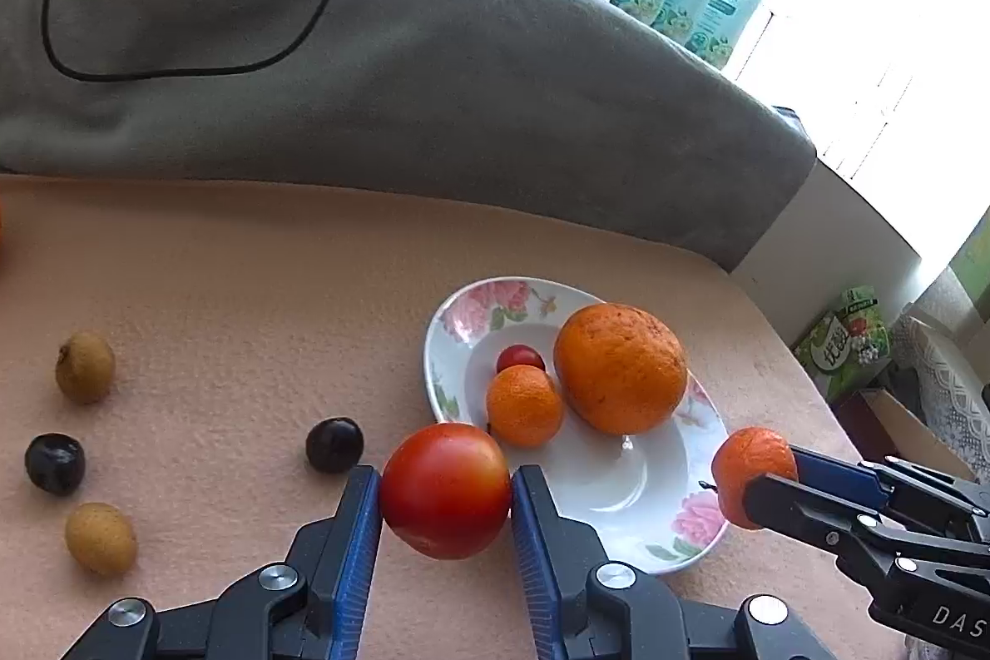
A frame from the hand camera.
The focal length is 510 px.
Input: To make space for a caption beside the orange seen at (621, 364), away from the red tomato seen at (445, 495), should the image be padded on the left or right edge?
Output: Right
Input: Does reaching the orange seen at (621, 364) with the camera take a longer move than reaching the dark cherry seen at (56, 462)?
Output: Yes
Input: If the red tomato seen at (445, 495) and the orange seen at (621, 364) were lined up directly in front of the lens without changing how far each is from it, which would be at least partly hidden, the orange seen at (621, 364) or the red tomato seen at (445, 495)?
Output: The orange
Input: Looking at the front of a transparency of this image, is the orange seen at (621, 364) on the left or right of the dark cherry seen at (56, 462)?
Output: Right
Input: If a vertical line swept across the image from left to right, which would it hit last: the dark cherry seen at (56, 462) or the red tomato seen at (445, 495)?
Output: The red tomato
